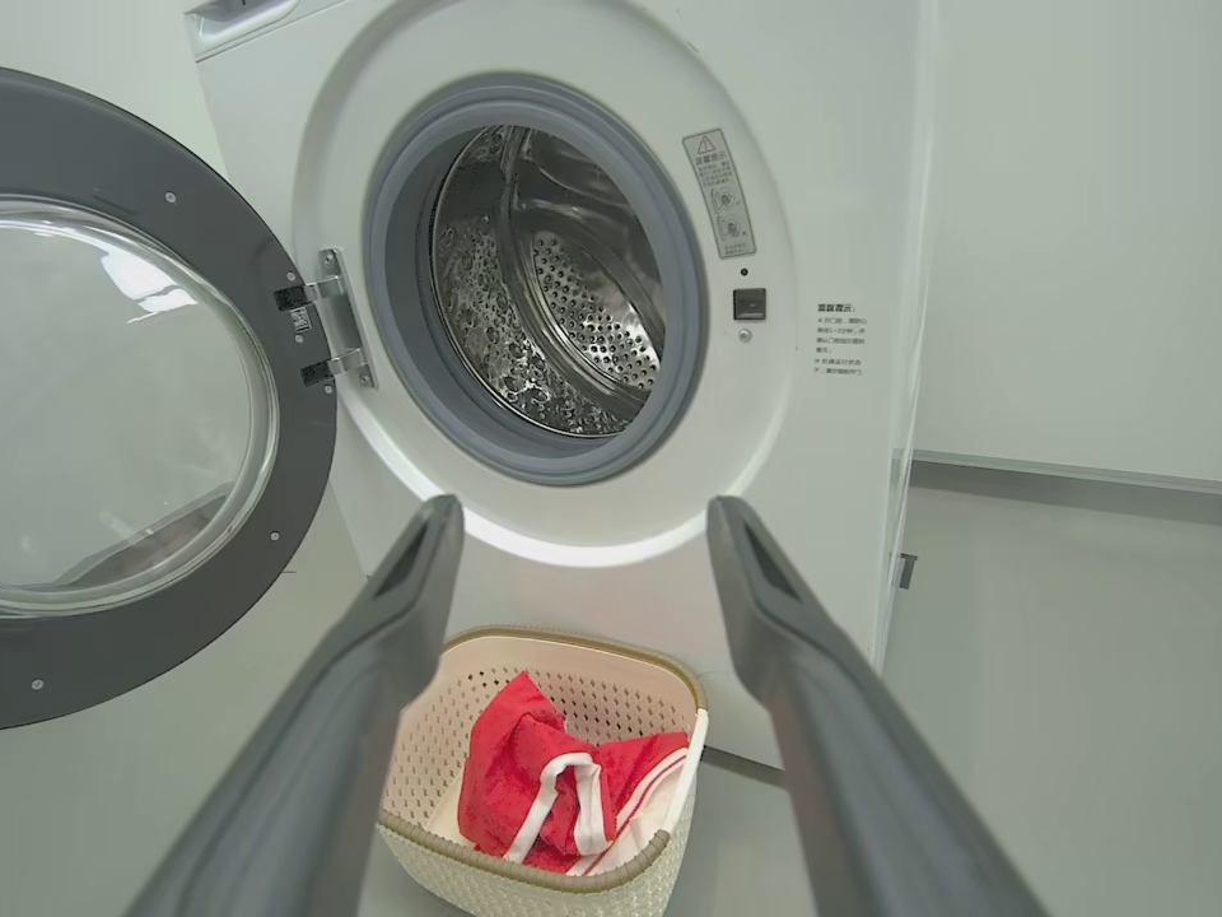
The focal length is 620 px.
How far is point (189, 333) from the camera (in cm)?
49.2
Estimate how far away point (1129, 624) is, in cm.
73.8
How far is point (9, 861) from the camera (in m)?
0.673
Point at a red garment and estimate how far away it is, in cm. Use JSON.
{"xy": [553, 791], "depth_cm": 52.4}
